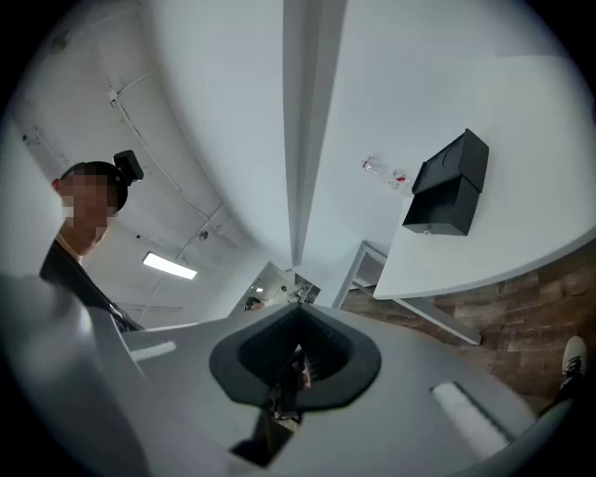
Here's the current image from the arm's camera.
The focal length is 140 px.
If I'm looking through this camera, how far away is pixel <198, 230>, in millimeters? 2534 mm.
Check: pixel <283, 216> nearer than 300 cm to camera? Yes.
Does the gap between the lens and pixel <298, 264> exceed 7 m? No.
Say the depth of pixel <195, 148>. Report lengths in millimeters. 1450 mm.
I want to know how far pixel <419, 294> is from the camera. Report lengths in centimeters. 26.5 cm.
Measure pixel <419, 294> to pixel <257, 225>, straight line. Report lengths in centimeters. 236.0 cm.
